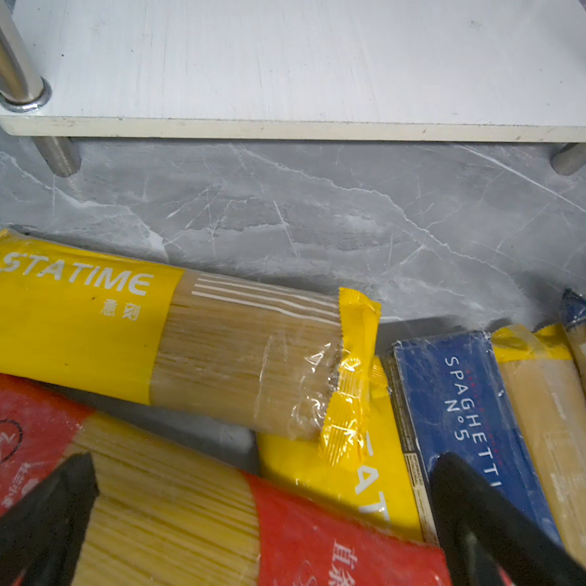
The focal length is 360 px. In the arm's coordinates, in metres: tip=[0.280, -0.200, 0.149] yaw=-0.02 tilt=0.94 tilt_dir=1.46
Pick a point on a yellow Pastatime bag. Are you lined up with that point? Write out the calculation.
Yellow Pastatime bag: pixel (136, 329)
Going straight down, the gripper lands at: (238, 472)
Gap right in the picture ≈ -0.060 m
Gap up in the picture ≈ 0.068 m
Picture right, in the arm's axes = (cos(yaw), sin(yaw)) = (cos(-0.02), sin(-0.02)) = (1.000, -0.020)
Picture up, in the arm's axes = (-sin(yaw), cos(yaw)) = (0.020, 1.000)
Move = gap right × picture right + gap up × picture up = -0.060 × (1.000, -0.020) + 0.068 × (0.020, 1.000) = (-0.059, 0.069) m
New position = tip + move = (0.280, -0.200) + (-0.059, 0.069) = (0.221, -0.131) m
Distance to move = √((-0.059)² + 0.069²) = 0.091 m
Lined up (within 0.02 m)? 0.091 ≥ 0.02, so no
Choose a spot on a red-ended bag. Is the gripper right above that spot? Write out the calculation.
Red-ended bag: pixel (164, 523)
Going straight down, the gripper lands at: (238, 472)
Gap right in the picture ≈ -0.036 m
Gap up in the picture ≈ -0.020 m
Picture right, in the arm's axes = (cos(yaw), sin(yaw)) = (cos(-0.02), sin(-0.02)) = (1.000, -0.020)
Picture up, in the arm's axes = (-sin(yaw), cos(yaw)) = (0.020, 1.000)
Move = gap right × picture right + gap up × picture up = -0.036 × (1.000, -0.020) + (-0.020) × (0.020, 1.000) = (-0.036, -0.019) m
New position = tip + move = (0.280, -0.200) + (-0.036, -0.019) = (0.244, -0.219) m
Distance to move = √((-0.036)² + (-0.019)²) = 0.041 m
Lined up (within 0.02 m)? 0.041 ≥ 0.02, so no
